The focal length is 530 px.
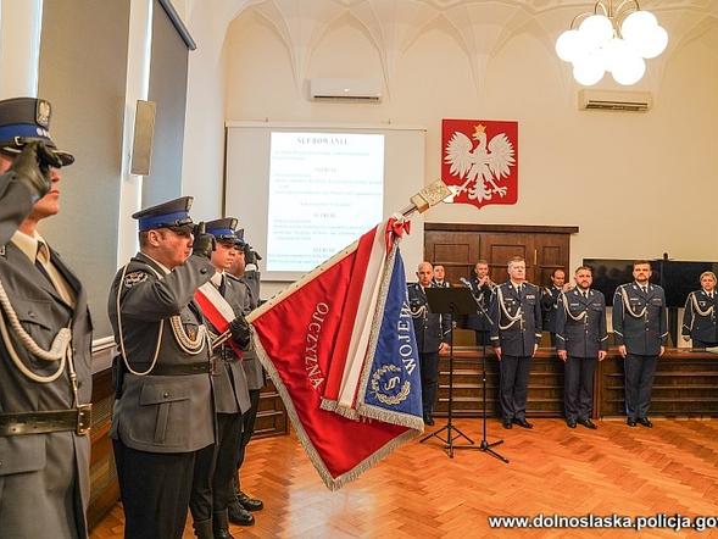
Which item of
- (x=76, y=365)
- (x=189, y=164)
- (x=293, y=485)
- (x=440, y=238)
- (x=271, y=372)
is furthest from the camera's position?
(x=440, y=238)

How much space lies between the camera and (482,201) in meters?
7.58

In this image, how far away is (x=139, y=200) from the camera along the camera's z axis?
345cm

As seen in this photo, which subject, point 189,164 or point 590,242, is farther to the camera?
point 590,242

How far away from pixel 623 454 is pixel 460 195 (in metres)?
4.17

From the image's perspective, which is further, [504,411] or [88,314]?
[504,411]

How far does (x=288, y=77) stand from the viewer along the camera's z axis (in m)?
7.47

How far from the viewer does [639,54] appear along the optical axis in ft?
13.1

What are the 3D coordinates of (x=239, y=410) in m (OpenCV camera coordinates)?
(-0.56, 0.66, 2.49)

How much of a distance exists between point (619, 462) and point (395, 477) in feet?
5.90

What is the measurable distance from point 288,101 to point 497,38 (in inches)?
122

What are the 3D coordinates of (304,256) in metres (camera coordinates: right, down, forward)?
(-0.74, -0.17, 7.14)

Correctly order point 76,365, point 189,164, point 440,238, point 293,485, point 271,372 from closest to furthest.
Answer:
1. point 76,365
2. point 271,372
3. point 293,485
4. point 189,164
5. point 440,238

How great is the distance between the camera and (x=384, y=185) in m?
7.25

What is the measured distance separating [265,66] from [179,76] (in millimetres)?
3291

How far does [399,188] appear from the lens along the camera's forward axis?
7.28m

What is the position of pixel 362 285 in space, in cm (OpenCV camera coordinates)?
(1, 7, 212)

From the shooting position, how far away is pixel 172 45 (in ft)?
13.6

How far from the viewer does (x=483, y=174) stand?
758 cm

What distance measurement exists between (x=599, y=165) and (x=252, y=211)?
493cm

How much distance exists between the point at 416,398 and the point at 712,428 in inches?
186

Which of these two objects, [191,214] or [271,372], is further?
[191,214]

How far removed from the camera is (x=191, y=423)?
69.4 inches
